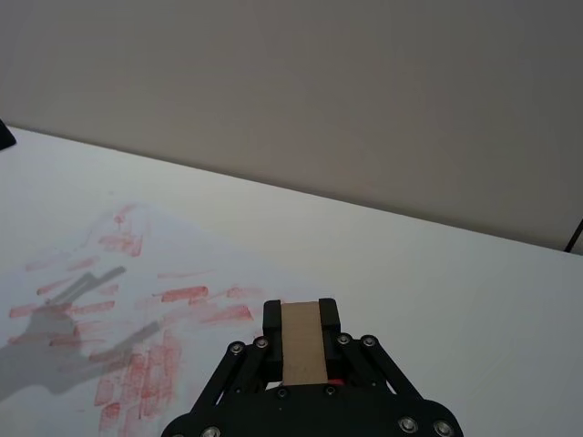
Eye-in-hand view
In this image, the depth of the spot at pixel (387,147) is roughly 0.39 meters.
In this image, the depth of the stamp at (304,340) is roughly 0.15 meters.
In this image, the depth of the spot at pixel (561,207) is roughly 0.34 meters.
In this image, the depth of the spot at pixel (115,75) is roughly 0.49 meters.
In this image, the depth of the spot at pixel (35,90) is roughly 0.57 meters.
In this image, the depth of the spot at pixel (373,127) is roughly 0.38 meters.
